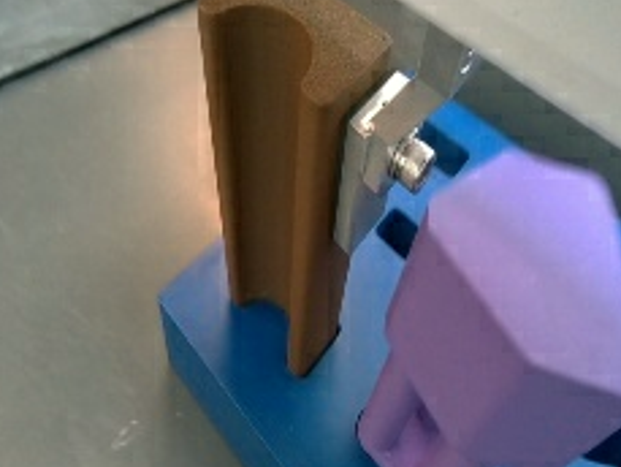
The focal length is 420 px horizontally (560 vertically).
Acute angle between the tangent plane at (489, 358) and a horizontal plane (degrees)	83°
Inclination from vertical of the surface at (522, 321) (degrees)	85°
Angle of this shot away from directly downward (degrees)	42°
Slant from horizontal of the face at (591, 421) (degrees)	85°
